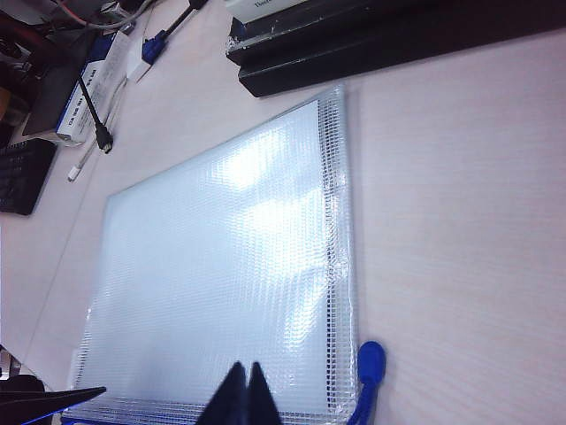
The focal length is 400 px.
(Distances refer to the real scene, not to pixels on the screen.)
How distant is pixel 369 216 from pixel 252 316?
0.111 meters

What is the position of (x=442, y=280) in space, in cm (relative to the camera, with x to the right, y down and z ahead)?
(8.1, 3.6, 21.0)

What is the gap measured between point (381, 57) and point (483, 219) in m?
0.134

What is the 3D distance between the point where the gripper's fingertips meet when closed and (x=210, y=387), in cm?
22.0

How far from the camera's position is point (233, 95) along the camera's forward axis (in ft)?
1.319

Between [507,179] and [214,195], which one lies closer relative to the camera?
[507,179]

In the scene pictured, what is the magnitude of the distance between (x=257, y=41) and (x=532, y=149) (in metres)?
0.213

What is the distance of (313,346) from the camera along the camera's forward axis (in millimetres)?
247

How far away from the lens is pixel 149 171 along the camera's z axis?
467 millimetres

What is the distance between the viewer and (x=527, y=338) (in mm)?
178

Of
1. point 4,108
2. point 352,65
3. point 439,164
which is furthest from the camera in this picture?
point 4,108

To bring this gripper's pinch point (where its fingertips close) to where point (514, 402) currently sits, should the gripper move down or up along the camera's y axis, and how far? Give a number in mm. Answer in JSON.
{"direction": "down", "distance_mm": 45}

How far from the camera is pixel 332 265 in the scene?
0.848 feet

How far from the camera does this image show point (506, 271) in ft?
0.632

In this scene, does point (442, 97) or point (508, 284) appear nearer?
point (508, 284)

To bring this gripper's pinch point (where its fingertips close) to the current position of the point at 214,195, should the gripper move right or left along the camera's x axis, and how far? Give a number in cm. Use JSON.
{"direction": "left", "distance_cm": 5.9}

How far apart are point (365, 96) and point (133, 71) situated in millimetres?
408

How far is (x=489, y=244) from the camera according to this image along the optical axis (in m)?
0.201

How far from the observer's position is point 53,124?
2.475ft

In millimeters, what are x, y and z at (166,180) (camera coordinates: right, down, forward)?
(-131, -33, 433)

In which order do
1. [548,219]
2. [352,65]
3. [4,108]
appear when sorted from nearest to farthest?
[548,219], [352,65], [4,108]

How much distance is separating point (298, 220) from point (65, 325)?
34.9cm

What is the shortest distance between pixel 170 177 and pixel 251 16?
188 mm

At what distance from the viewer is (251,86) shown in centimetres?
35.7

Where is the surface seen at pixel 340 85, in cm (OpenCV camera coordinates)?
(3.9, -9.5, 30.6)

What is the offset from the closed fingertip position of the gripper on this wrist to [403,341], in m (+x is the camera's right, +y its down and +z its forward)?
(0.070, 0.031, 0.117)

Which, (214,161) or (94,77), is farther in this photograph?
(94,77)
